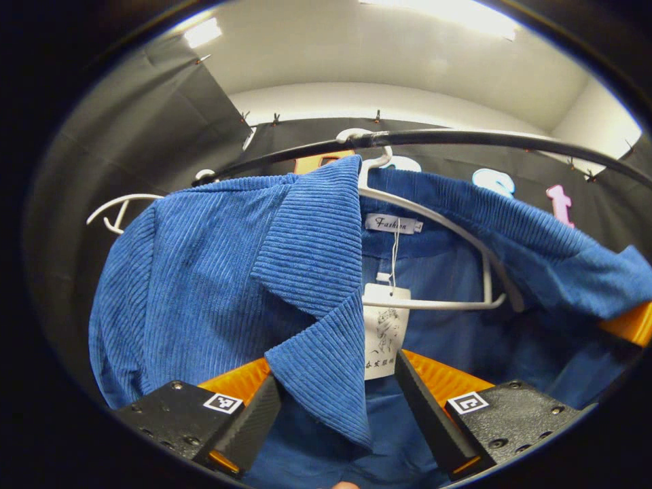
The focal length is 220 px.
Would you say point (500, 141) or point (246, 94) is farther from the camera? point (246, 94)
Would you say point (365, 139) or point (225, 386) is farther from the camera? point (365, 139)
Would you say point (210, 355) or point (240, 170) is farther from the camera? point (240, 170)
